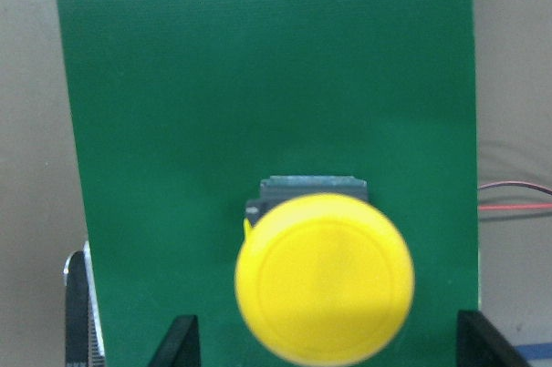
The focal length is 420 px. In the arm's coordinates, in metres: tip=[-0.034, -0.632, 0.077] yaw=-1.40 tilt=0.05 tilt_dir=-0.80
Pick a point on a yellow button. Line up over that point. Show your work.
Yellow button: pixel (324, 280)
Spot straight below the gripper: (325, 321)
Offset right in the picture ≈ -0.002 m
Offset up in the picture ≈ 0.024 m
Picture right, in the arm's axes = (cos(yaw), sin(yaw)) = (cos(-1.40), sin(-1.40)) = (0.170, -0.985)
Picture up, in the arm's axes = (-sin(yaw), cos(yaw)) = (0.985, 0.170)
Move = offset right · picture right + offset up · picture up = -0.002 · (0.170, -0.985) + 0.024 · (0.985, 0.170) = (0.023, 0.006) m
Target = tip + move = (-0.034, -0.632) + (0.023, 0.006) = (-0.011, -0.626) m
Length of the move = √(0.023² + 0.006²) = 0.024 m
Already lined up (within 0.02 m)? 0.024 ≥ 0.02, so no
